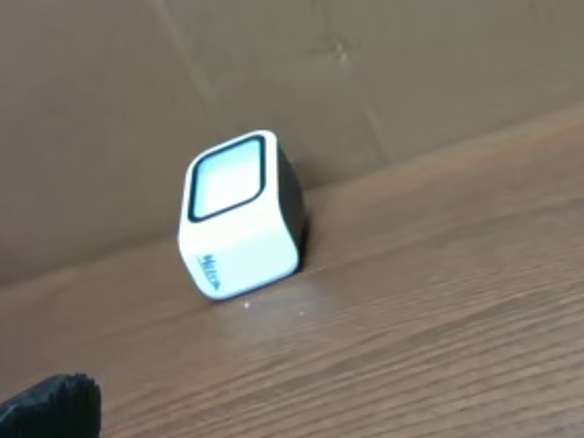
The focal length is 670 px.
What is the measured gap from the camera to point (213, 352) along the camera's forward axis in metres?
0.52

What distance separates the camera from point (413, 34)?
1.905 ft

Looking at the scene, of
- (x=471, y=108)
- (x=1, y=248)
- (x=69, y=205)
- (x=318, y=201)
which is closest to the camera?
(x=471, y=108)

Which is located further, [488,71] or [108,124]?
[108,124]

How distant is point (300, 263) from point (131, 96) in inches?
10.48

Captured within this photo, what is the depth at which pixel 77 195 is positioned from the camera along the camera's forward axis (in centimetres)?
78.9

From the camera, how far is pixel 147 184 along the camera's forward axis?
75.3 centimetres

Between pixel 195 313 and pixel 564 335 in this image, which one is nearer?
pixel 564 335

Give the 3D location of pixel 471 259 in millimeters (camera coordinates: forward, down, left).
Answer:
(449, 28, -124)

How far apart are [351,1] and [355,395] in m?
0.35

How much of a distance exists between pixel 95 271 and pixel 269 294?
0.30 meters

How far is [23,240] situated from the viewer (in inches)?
33.38

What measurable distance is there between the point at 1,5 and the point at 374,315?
0.49 m

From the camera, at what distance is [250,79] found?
2.137 feet

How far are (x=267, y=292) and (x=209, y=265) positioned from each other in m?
0.05

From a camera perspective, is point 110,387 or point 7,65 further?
point 7,65

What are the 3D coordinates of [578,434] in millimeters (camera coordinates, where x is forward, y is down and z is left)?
(292, 99, -130)

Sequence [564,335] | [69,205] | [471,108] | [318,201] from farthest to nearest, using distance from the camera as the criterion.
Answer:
[69,205] > [318,201] > [471,108] > [564,335]

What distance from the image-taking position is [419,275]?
46.3 centimetres

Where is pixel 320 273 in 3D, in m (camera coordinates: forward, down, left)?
(0.535, 0.042, -0.025)

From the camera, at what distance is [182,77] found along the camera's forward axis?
0.67 metres

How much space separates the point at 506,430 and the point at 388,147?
374 mm

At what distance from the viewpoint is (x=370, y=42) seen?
59.7cm
